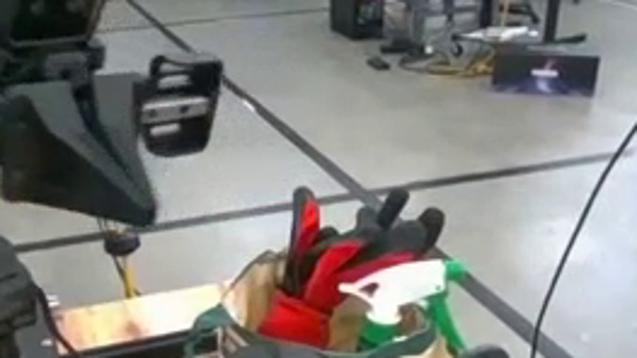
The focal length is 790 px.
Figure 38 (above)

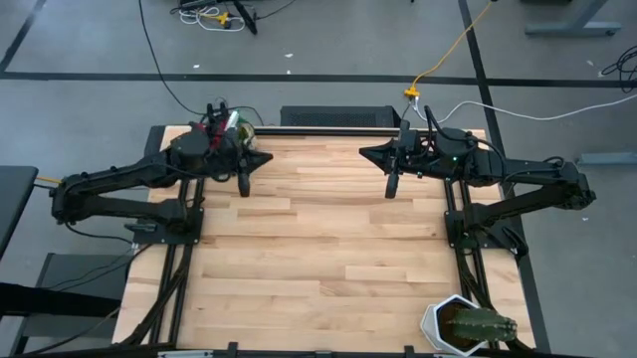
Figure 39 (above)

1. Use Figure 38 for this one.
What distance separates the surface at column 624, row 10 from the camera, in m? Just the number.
6.15
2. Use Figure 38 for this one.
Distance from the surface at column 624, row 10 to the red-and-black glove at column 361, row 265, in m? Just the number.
6.05
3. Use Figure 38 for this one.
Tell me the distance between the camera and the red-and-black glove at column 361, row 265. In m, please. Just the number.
0.62
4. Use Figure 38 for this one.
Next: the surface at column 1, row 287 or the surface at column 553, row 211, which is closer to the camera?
surface at column 1, row 287
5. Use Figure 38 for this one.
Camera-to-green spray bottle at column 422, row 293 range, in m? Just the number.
0.60
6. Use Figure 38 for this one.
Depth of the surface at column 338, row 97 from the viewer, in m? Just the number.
4.39
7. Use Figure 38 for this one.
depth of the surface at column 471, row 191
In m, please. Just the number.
3.26
